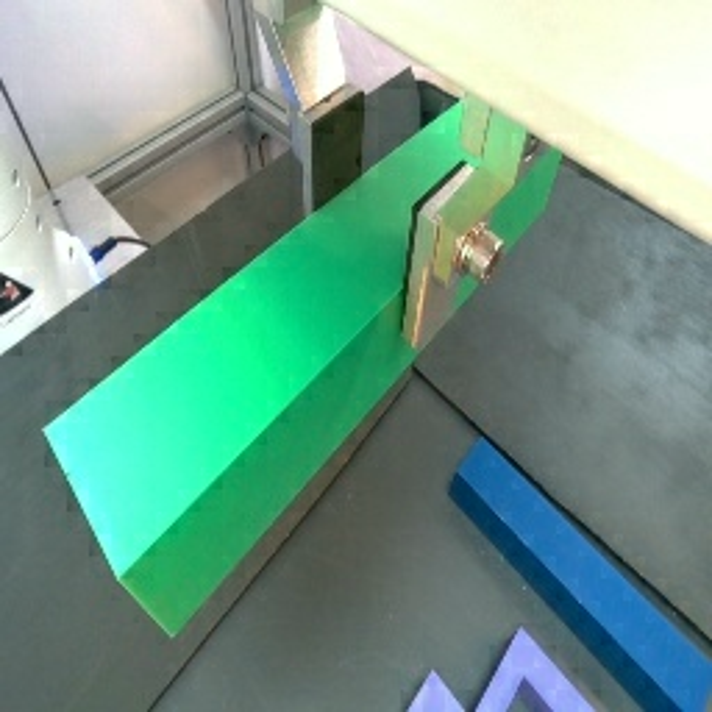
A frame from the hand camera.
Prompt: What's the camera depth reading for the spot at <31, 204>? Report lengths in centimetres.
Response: 37.2 centimeters.

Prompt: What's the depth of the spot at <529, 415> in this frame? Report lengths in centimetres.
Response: 40.3 centimeters.

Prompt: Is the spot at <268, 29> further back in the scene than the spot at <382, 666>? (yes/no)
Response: No.

